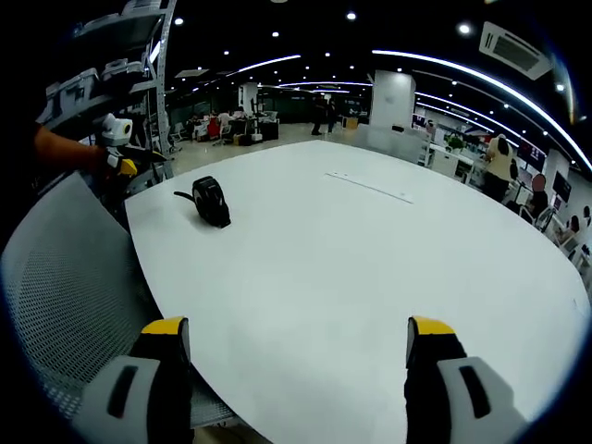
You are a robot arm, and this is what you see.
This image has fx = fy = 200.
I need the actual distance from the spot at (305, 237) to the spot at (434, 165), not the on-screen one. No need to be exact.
Approx. 114 inches

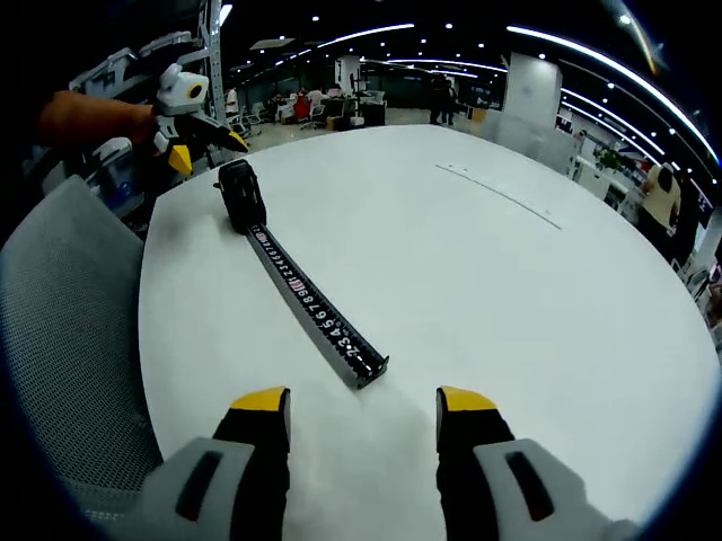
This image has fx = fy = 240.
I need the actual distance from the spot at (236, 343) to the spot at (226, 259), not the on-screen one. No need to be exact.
Approx. 5 inches

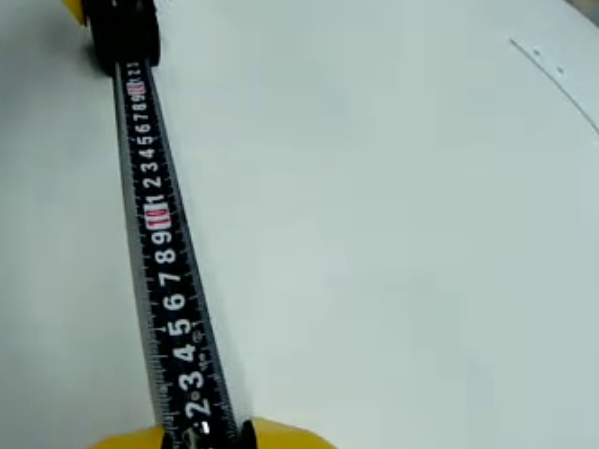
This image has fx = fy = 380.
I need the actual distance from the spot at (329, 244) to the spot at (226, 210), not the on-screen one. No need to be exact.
Approx. 2 inches

